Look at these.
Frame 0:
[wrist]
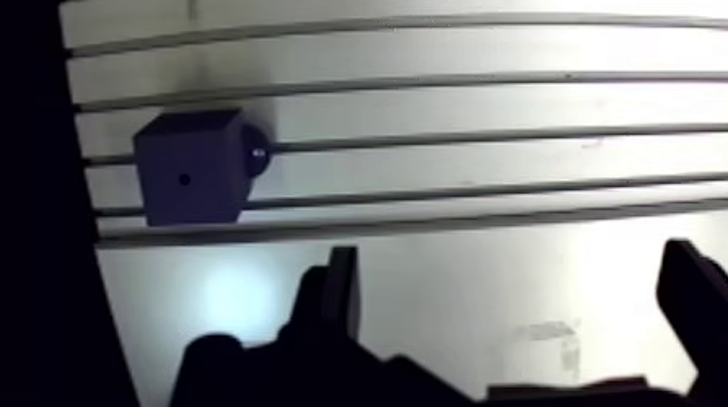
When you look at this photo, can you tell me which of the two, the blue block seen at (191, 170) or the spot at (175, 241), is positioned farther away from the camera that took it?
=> The spot at (175, 241)
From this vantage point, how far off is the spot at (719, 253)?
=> Around 55.6 cm
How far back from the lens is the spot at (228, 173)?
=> Around 46.3 cm
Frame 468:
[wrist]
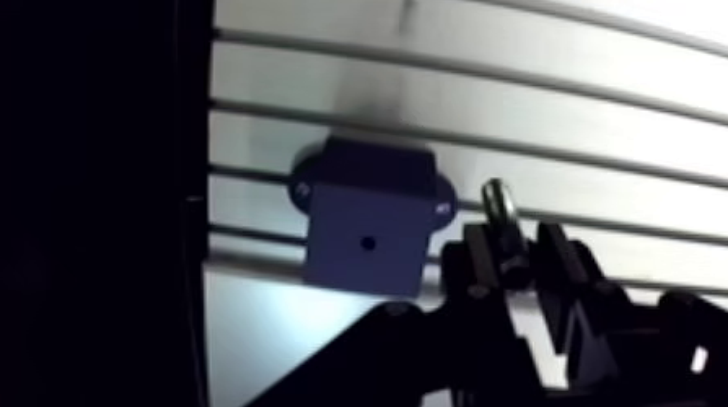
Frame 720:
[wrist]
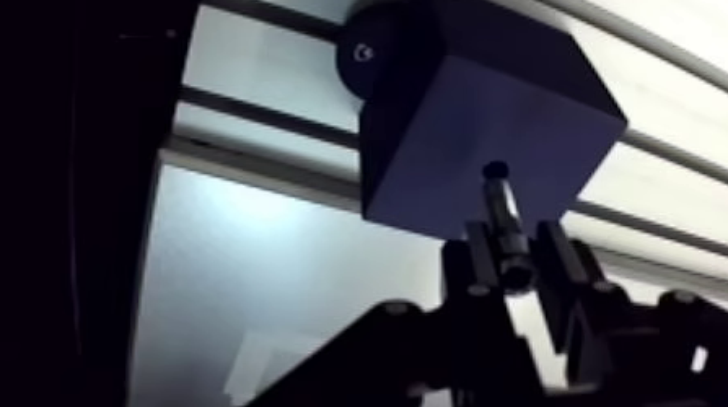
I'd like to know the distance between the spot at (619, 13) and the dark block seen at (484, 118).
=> Around 10.2 cm
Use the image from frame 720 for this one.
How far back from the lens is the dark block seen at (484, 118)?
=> Around 20.6 cm
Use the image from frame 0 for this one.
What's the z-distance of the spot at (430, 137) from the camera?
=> Around 53.0 cm
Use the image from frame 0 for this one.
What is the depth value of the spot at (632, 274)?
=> Around 56.3 cm
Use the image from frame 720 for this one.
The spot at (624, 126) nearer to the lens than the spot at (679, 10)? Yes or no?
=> Yes
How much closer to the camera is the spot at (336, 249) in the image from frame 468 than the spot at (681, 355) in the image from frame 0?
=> 21.7 cm
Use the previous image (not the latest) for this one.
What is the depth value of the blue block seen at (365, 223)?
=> Around 37.4 cm
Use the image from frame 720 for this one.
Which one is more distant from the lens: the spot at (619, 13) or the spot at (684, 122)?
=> The spot at (684, 122)
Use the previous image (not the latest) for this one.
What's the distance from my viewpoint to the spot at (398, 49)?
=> Around 39.5 cm
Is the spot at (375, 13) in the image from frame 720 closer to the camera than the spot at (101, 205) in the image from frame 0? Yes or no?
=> Yes
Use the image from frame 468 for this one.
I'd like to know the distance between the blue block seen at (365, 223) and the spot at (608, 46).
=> Around 19.6 cm
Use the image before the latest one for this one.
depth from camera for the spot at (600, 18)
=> Around 37.7 cm
